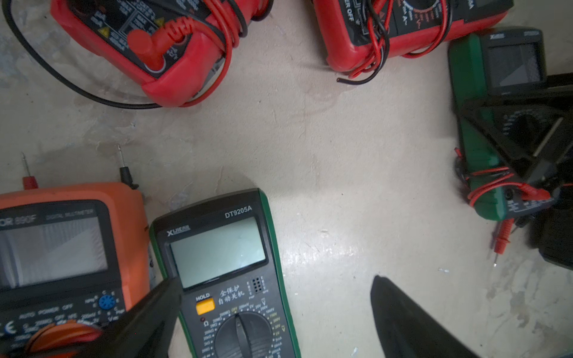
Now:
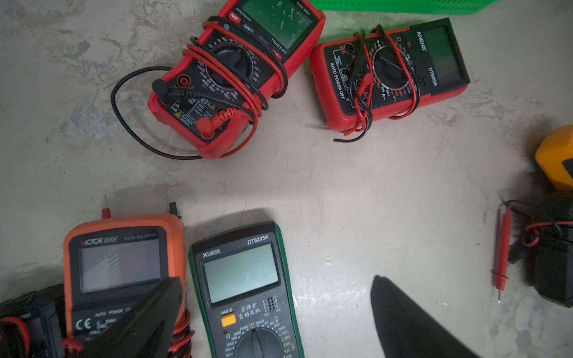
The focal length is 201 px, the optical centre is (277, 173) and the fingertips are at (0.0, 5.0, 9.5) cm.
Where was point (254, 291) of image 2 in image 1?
[236, 272]
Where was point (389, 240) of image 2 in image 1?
[394, 206]
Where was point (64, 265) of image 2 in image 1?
out of view
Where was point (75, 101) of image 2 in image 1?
out of view
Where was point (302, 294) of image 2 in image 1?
[293, 269]
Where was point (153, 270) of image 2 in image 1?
[94, 257]
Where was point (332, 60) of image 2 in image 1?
out of view
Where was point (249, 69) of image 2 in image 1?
out of view
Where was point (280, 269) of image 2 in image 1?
[268, 245]
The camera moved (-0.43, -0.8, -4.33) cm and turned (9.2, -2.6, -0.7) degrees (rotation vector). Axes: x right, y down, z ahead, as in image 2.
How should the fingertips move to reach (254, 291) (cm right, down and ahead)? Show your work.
Match in image 1: (236, 272)
Lens distortion: small, but non-square pixels can throw off triangulation
Estimated depth ≈ 18.0 cm
Right of the camera ≈ -2.0 cm
Down from the camera ≈ 9.9 cm
From the fingertips = (right, down, depth) - fingertips = (-2.0, 9.9, 18.0) - (0.0, 5.0, 9.5) = (-2.0, 4.9, 8.5) cm
Between the fingers? no
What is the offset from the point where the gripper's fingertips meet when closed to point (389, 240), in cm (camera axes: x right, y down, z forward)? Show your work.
Match in image 1: (394, 206)
Lens distortion: small
Without the rotation = (394, 206) rotated by (-9.2, 2.6, 0.7) degrees = (411, 243)
Shift in x = 411 - 389 = 22 px
Pixels from centre = 411 - 277 = 134 px
Depth = (focal length * move right - pixels from centre * move ahead) / shift = (201 * (-0.43) - 134 * (-4.33)) / 22 = (-86.43 - (-580.22)) / 22 = 493.79 / 22 = 22.4 cm
Right of the camera ≈ 12.6 cm
Down from the camera ≈ 7.0 cm
From the fingertips = (right, down, depth) - fingertips = (12.6, 7.0, 22.4) - (0.0, 5.0, 9.5) = (12.6, 2.0, 12.9) cm
Between the fingers? no
